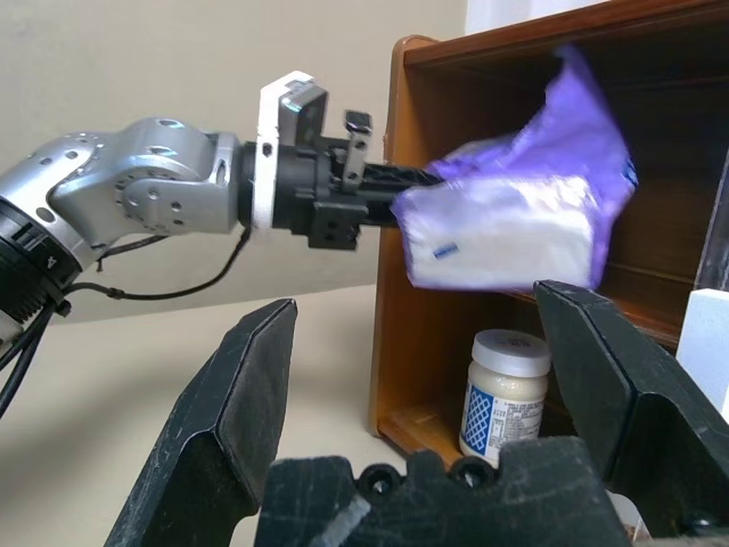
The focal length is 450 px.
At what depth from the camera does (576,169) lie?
0.737 feet

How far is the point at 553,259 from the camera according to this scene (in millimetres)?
220

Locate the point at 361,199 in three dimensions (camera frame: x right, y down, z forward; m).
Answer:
(0.000, -0.039, 0.249)

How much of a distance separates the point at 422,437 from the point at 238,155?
0.24 m

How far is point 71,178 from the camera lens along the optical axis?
22.0 centimetres

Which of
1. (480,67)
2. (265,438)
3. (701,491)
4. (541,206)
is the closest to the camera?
(701,491)

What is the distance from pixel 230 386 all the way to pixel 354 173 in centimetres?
18.5

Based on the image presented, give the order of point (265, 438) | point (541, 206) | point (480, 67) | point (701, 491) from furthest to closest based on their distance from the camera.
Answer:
point (480, 67) → point (541, 206) → point (265, 438) → point (701, 491)

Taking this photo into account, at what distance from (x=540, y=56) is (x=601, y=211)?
104mm

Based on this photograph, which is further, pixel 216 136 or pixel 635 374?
pixel 216 136

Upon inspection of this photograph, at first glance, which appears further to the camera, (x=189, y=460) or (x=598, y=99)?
(x=598, y=99)

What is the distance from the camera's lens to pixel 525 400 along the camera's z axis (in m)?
0.29

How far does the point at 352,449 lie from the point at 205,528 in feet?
1.00

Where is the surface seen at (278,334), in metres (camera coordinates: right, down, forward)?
(-0.018, 0.014, 0.098)

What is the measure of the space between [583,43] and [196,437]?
0.26 m

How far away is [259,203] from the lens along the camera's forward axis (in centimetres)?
23.6

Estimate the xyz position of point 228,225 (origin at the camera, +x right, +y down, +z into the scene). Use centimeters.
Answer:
(-7.1, -2.4, 23.9)

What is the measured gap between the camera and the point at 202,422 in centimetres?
6.7

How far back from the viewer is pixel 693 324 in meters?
0.18

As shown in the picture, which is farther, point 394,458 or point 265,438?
point 394,458

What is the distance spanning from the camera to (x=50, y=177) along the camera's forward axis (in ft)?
0.72

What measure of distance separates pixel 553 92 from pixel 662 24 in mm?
51

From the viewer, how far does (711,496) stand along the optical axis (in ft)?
0.20
